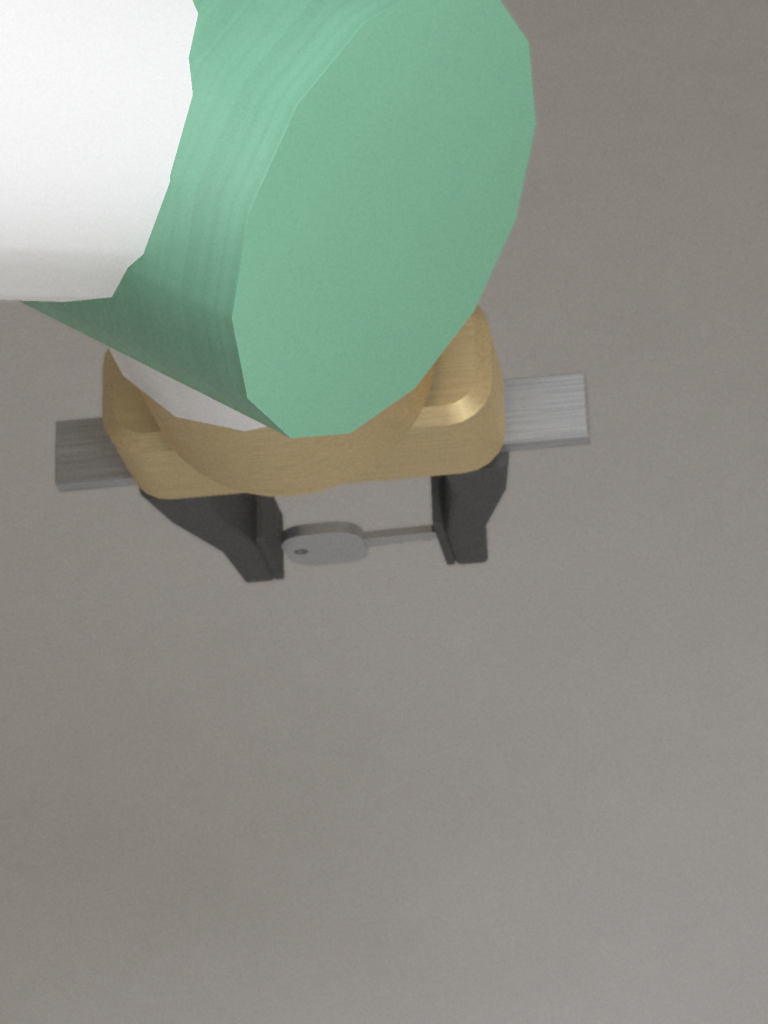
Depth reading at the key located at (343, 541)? 0.83 metres.
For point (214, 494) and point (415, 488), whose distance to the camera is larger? Point (415, 488).
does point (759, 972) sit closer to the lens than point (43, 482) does Yes.
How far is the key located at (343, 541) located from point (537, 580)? 0.59 metres.
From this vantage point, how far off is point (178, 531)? 1.43 metres.
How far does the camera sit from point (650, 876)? 1.26 metres.
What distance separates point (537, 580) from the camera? 1.42 metres.
